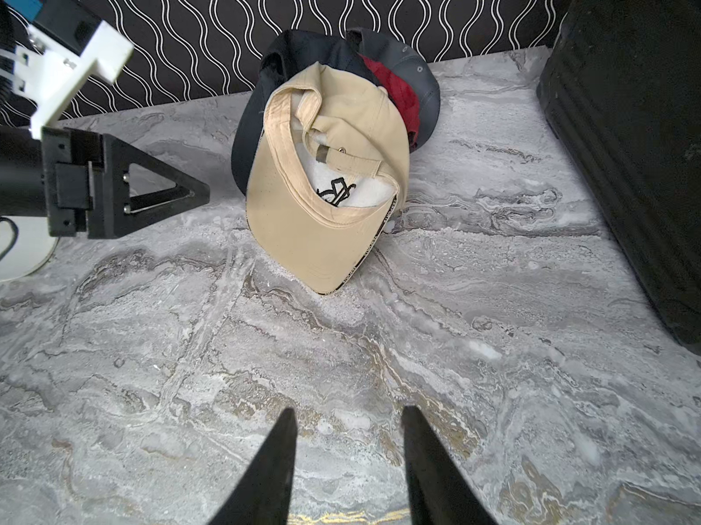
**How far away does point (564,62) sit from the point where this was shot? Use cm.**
Seen from the camera, point (564,62) lies at a depth of 31.5cm.

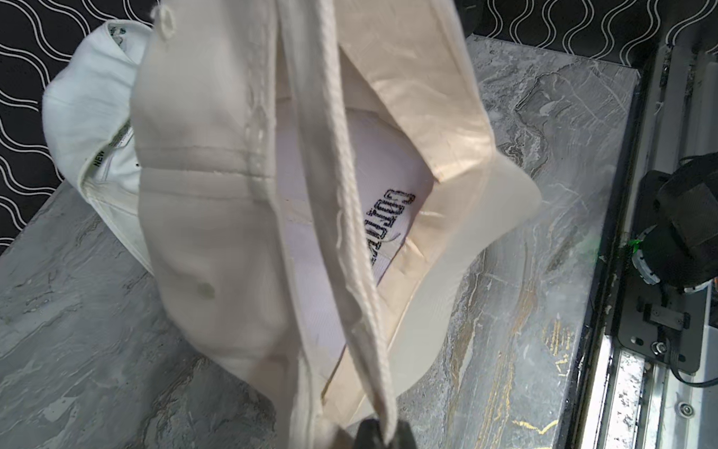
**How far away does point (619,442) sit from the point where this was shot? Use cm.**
Seen from the camera, point (619,442) lies at a depth of 29.0cm.

